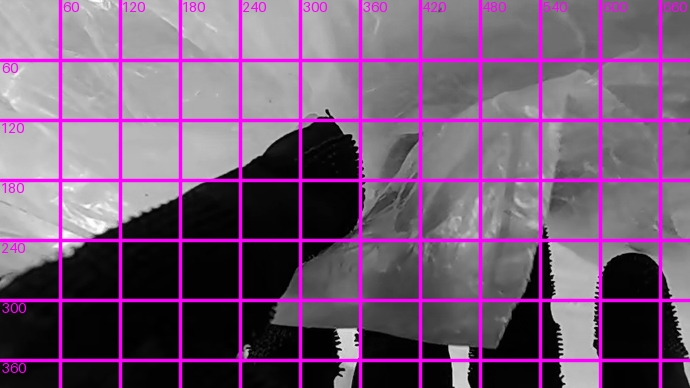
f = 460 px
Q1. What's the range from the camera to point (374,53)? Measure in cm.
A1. That's 10.3 centimetres.

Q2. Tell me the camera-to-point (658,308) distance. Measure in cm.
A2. Estimated at 10.7 centimetres.

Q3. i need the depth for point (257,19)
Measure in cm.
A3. 11.5 centimetres from the camera.

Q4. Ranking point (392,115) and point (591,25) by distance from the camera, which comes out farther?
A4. Point (392,115), I'd say.

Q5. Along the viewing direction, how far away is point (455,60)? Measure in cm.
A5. The camera is 9.3 centimetres from point (455,60).

